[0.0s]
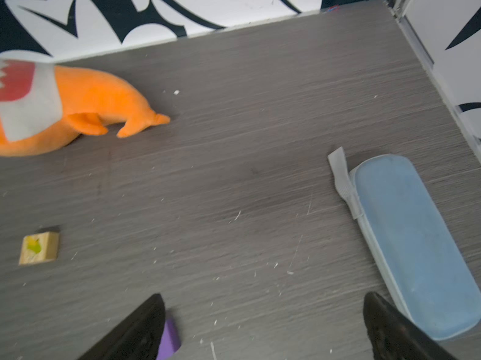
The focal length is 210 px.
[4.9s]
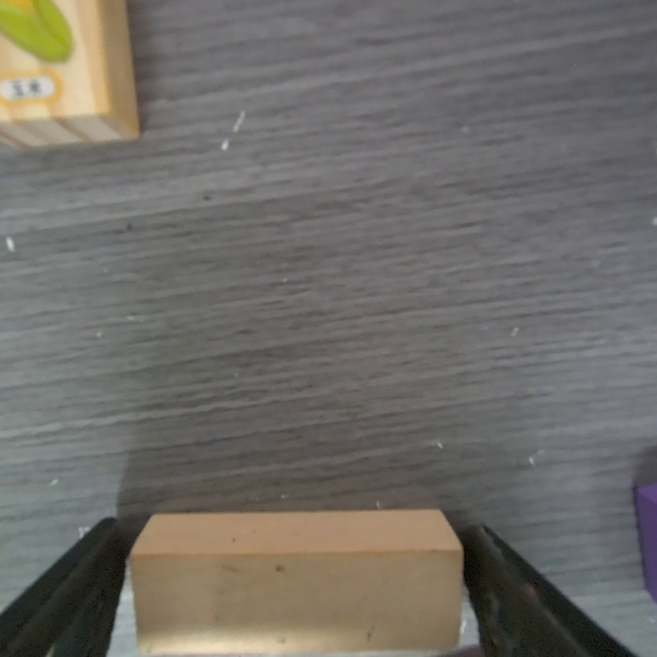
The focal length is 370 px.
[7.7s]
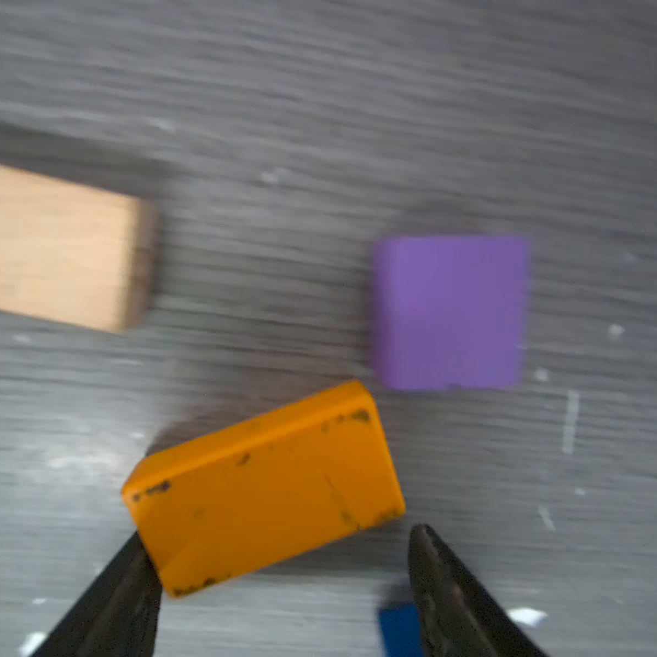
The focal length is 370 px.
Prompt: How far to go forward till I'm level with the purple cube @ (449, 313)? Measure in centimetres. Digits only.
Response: 0.8

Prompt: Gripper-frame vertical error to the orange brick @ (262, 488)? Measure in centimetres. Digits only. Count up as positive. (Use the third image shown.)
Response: +2.6

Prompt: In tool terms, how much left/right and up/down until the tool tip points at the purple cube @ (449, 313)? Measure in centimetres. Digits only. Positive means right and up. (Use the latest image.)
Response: [+3.2, +5.7]

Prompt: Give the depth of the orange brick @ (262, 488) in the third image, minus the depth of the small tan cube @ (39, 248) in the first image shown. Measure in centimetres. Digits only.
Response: -16.4

